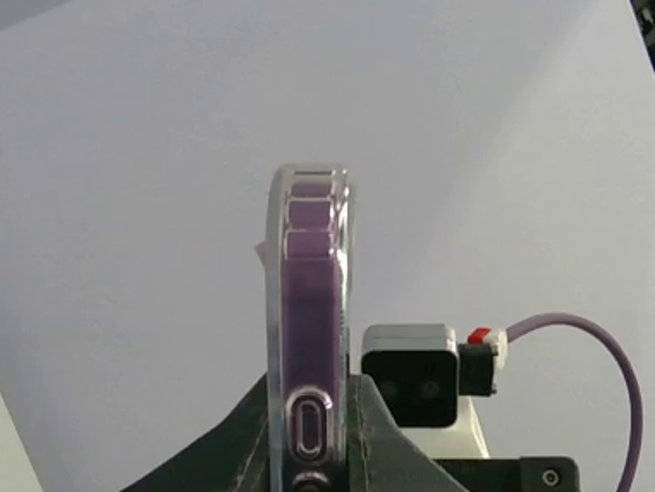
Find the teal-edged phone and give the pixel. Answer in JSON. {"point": null}
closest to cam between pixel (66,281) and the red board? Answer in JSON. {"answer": null}
